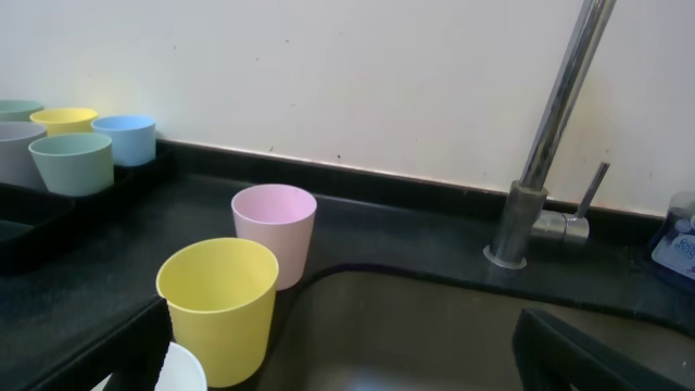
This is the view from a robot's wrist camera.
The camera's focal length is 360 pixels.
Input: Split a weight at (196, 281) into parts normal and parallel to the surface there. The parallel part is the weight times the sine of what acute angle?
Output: around 75 deg
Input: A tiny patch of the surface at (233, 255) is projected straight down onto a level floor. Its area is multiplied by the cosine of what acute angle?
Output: around 72 deg
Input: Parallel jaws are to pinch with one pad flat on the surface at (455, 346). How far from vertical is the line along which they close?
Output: around 2 deg
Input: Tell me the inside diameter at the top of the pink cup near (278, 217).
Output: around 6.3 cm
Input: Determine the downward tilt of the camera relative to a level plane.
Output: around 26 deg
